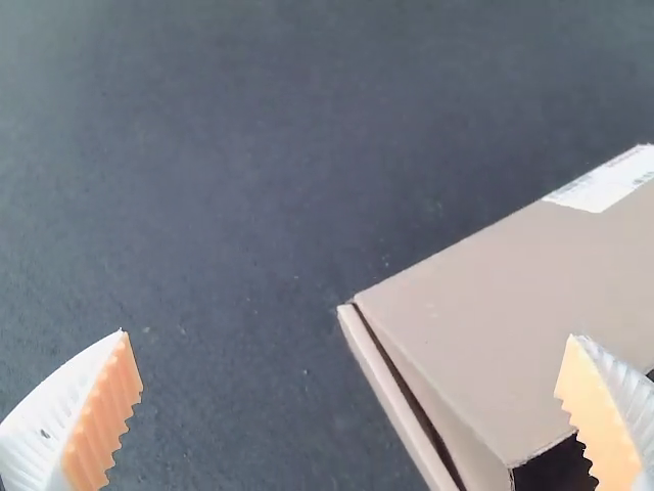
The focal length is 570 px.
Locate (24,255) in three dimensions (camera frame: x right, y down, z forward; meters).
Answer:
(-0.227, 0.000, 0.327)

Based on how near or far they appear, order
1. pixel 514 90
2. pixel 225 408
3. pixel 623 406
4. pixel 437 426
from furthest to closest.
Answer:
pixel 514 90 → pixel 225 408 → pixel 437 426 → pixel 623 406

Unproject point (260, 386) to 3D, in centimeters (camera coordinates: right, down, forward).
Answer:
(-5.0, 7.1, 29.8)

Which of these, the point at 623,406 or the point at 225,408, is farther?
the point at 225,408

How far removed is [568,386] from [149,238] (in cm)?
27.4

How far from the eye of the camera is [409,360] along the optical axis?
0.685 feet

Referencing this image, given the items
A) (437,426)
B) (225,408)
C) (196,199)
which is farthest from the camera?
(196,199)

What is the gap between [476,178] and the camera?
1.106 feet

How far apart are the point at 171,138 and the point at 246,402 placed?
0.18 meters

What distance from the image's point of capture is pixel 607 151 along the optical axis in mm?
343

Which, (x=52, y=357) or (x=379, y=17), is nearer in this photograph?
(x=52, y=357)

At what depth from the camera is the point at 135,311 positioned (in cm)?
31.3

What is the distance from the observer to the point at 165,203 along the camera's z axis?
336 millimetres

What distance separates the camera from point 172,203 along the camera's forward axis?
13.23 inches

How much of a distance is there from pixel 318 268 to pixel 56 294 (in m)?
0.17

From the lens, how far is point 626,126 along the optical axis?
1.150ft

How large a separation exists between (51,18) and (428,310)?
0.44m

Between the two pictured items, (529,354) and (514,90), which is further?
(514,90)

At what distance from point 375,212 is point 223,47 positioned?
6.83 inches

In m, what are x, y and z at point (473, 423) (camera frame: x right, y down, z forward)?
(0.045, 0.062, 0.196)

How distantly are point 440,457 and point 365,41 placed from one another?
0.952ft

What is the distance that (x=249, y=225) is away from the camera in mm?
329

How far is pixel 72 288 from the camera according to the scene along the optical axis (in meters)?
0.32
